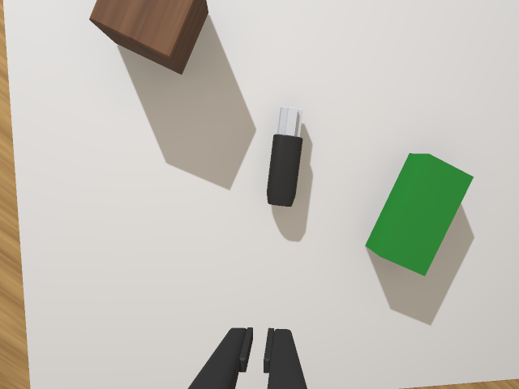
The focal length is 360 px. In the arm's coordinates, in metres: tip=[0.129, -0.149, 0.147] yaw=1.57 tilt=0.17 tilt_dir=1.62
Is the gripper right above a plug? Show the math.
Plug: at (285, 158)
Spot straight below the gripper: (249, 255)
Gap right in the picture ~ 0.019 m
Gap up in the picture ~ 0.057 m
Picture right, in the arm's axes = (cos(yaw), sin(yaw)) = (cos(1.57), sin(1.57)) = (0.001, 1.000)
Picture up, in the arm's axes = (-sin(yaw), cos(yaw)) = (-1.000, 0.001)
Move = gap right * picture right + gap up * picture up = 0.019 * (0.001, 1.000) + 0.057 * (-1.000, 0.001) = (-0.057, 0.019) m
Target = tip + move = (0.129, -0.149) + (-0.057, 0.019) = (0.072, -0.130) m
Length of the move = sqrt((-0.057)**2 + 0.019**2) = 0.060 m
Lined up (within 0.02 m)? 0.060 >= 0.02, so no
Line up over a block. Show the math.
Block: at (418, 211)
Spot straight below the gripper: (249, 255)
Gap right in the picture ~ 0.092 m
Gap up in the picture ~ 0.029 m
Picture right, in the arm's axes = (cos(yaw), sin(yaw)) = (cos(1.57), sin(1.57)) = (0.001, 1.000)
Picture up, in the arm's axes = (-sin(yaw), cos(yaw)) = (-1.000, 0.001)
Move = gap right * picture right + gap up * picture up = 0.092 * (0.001, 1.000) + 0.029 * (-1.000, 0.001) = (-0.029, 0.092) m
Target = tip + move = (0.129, -0.149) + (-0.029, 0.092) = (0.100, -0.057) m
Length of the move = sqrt((-0.029)**2 + 0.092**2) = 0.096 m
Lined up to begin with (within 0.02 m)? 0.096 >= 0.02, so no
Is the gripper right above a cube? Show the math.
Cube: at (153, 27)
Spot straight below the gripper: (249, 255)
Gap right in the picture ~ -0.043 m
Gap up in the picture ~ 0.112 m
Picture right, in the arm's axes = (cos(yaw), sin(yaw)) = (cos(1.57), sin(1.57)) = (0.001, 1.000)
Picture up, in the arm's axes = (-sin(yaw), cos(yaw)) = (-1.000, 0.001)
Move = gap right * picture right + gap up * picture up = -0.043 * (0.001, 1.000) + 0.112 * (-1.000, 0.001) = (-0.112, -0.043) m
Target = tip + move = (0.129, -0.149) + (-0.112, -0.043) = (0.017, -0.192) m
Length of the move = sqrt((-0.112)**2 + (-0.043)**2) = 0.120 m
Lined up (within 0.02 m)? 0.120 >= 0.02, so no
